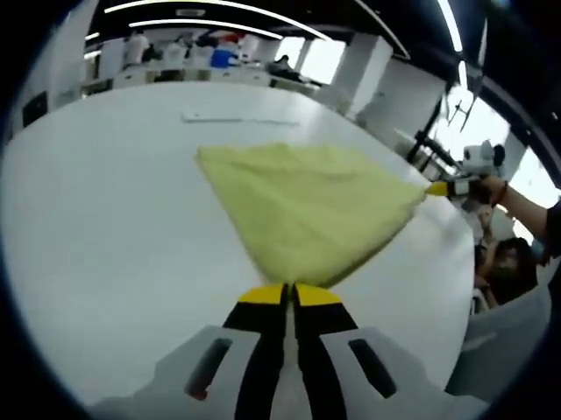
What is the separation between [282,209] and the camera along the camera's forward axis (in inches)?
7.36

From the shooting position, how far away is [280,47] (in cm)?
463.3

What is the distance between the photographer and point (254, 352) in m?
0.051

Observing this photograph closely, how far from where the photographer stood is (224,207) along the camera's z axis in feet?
0.578

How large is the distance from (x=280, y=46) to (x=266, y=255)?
7.055m

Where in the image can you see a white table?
(96, 227)

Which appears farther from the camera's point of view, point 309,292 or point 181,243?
point 181,243

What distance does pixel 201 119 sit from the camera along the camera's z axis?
33.6cm

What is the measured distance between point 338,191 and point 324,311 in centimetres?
18.4

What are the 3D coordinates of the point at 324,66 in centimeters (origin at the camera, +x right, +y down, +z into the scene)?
(104.1, -394.0, 409.9)

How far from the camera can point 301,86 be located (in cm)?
228.6

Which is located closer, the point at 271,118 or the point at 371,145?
the point at 271,118

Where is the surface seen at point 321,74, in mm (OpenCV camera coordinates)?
(946, -3729, 4254)

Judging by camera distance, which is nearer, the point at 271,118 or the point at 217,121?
the point at 217,121

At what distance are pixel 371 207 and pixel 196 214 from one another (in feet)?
0.694

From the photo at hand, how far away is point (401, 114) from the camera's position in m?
3.447

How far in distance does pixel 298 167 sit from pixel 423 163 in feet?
6.148

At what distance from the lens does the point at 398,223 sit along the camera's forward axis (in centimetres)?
23.5

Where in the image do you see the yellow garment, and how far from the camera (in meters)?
(306,206), 0.200 meters
